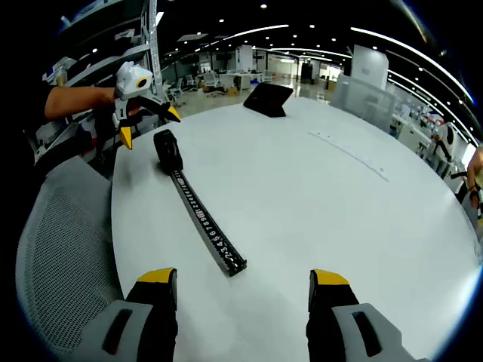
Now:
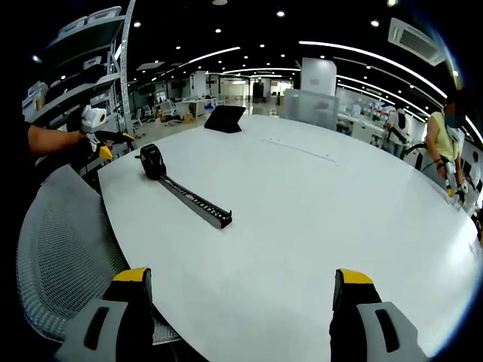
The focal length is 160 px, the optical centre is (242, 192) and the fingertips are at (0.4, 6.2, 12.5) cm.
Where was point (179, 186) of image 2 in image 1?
[191, 190]
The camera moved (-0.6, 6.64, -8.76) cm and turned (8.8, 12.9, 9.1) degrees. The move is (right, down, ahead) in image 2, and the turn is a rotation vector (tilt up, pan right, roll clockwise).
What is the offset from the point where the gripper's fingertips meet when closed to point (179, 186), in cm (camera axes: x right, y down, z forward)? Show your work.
In image 1: (191, 190)
Lens distortion: small
Without the rotation = (191, 190) rotated by (-8.8, -12.9, -9.1) degrees = (149, 228)
Disparity in y = 228 - 186 = 42 px
Pixels from centre = 228 - 192 = 36 px
Depth = (focal length * move down - pixels from centre * move ahead) / disparity = (160 * 6.64 - 36 * (-8.76)) / 42 = (1062.4 - (-315.36)) / 42 = 1377.76 / 42 = 32.8 cm
Right of the camera ~ -13.9 cm
Down from the camera ~ -1.3 cm
From the fingertips = (right, down, depth) - fingertips = (-13.9, -1.3, 32.8) - (0.4, 6.2, 12.5) = (-14.3, -7.5, 20.3) cm
Is that point where the fingertips would close? no
